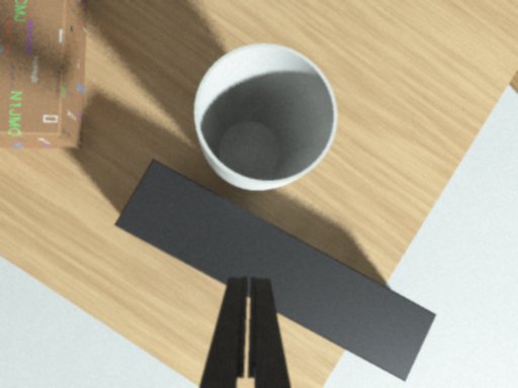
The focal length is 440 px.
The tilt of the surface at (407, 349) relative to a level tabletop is 0°.
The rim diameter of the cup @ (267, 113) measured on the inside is 0.048 metres.
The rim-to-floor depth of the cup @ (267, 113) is 0.073 metres.
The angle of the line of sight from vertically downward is 8°.
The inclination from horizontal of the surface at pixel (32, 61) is 0°.
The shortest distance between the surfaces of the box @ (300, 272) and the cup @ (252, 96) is 0.007 metres.
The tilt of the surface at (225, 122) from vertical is 13°.
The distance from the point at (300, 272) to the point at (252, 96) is 0.083 metres.
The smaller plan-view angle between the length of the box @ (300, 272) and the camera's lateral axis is 28°.
